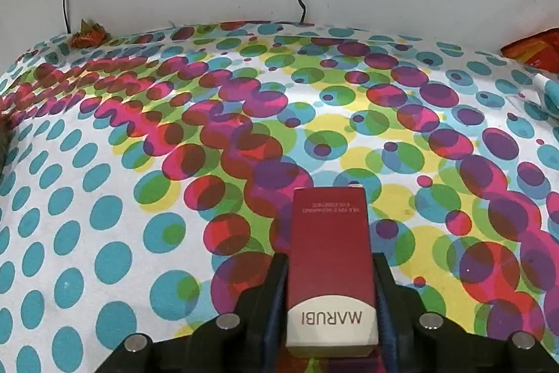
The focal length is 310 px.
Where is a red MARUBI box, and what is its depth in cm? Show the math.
Pixel: (332, 260)
Endpoints: (288, 272), (373, 272)
Size in pixels = 373 − 288 = 85 px
Physical size ≈ 2.8 cm
Distance from the camera = focal length × physical size / size in pixels = 310 × 2.8 / 85 = 10.2 cm
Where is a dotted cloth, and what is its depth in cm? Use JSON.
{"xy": [79, 260], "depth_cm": 12.6}
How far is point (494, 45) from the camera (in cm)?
26.0
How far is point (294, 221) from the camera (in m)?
0.110
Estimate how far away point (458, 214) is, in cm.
14.6
